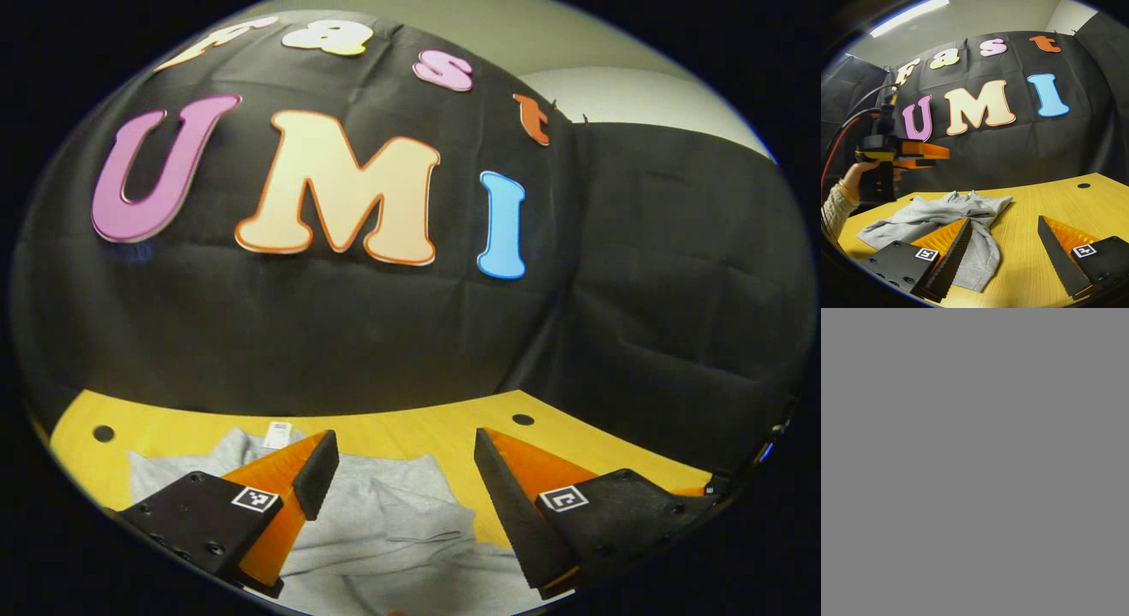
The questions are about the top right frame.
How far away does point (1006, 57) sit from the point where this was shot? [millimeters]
~652 mm
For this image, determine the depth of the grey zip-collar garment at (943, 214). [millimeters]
~411 mm
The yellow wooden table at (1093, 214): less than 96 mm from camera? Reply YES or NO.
NO
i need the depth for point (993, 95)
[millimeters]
~675 mm
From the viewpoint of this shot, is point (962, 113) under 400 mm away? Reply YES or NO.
NO
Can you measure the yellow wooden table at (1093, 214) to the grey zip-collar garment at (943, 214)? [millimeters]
~451 mm
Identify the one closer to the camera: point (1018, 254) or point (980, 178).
point (1018, 254)
